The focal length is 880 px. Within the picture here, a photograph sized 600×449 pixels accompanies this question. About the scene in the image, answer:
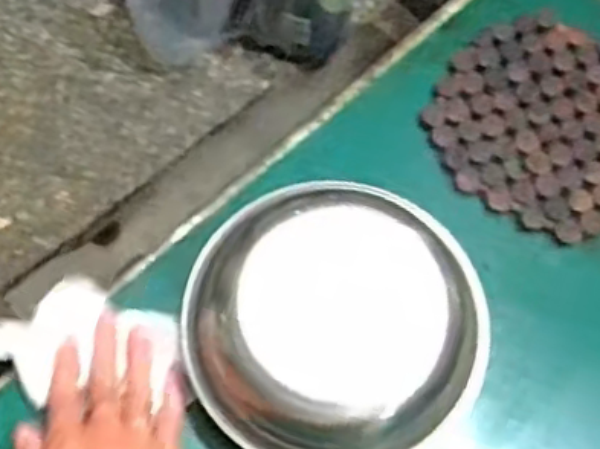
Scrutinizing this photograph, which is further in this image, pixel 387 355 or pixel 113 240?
pixel 113 240

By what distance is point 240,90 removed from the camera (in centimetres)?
69.3

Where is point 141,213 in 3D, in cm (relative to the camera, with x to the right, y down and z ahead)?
(-15.5, -1.1, 85.1)

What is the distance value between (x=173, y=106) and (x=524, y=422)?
349 millimetres

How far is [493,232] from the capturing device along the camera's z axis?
2.098 ft

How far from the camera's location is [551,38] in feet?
2.316

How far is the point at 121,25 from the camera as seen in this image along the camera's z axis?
71.6 centimetres

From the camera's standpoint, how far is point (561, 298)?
0.623 meters

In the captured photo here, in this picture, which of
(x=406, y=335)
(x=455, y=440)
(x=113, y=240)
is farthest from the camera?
(x=113, y=240)

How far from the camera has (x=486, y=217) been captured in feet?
2.108

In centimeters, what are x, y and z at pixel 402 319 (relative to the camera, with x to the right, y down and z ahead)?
(5.8, 5.5, 50.7)

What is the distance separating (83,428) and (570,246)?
36.2 cm

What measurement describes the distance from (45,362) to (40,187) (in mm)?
162

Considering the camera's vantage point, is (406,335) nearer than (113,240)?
Yes

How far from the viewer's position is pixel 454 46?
0.692 m

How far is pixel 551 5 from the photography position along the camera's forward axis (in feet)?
2.373

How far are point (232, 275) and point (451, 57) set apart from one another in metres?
0.279

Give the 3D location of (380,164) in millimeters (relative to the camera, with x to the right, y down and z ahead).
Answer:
(59, -43, 650)

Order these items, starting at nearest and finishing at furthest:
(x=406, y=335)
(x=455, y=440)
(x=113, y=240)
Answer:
(x=406, y=335)
(x=455, y=440)
(x=113, y=240)

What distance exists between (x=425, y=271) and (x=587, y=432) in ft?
0.581

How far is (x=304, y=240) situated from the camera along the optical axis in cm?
51.7

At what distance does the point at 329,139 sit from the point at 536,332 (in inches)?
7.95
